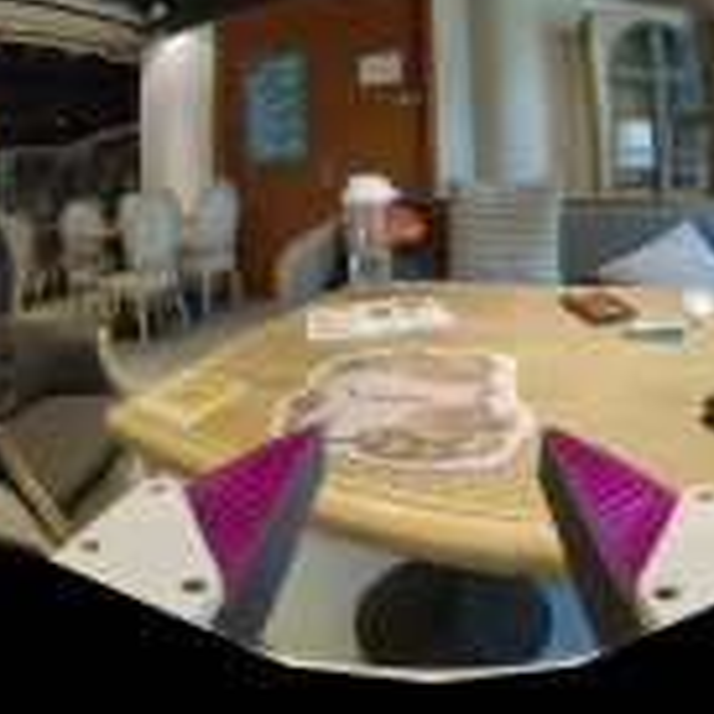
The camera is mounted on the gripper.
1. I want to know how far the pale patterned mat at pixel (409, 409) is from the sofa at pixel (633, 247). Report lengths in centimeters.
146.9 centimeters
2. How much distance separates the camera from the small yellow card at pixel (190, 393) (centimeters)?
51.2 centimeters
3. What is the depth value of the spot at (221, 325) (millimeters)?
3352 millimeters
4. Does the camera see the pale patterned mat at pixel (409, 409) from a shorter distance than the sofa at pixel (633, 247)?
yes
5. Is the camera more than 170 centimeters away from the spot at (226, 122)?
yes
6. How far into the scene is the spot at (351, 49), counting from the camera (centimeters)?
276.7 centimeters
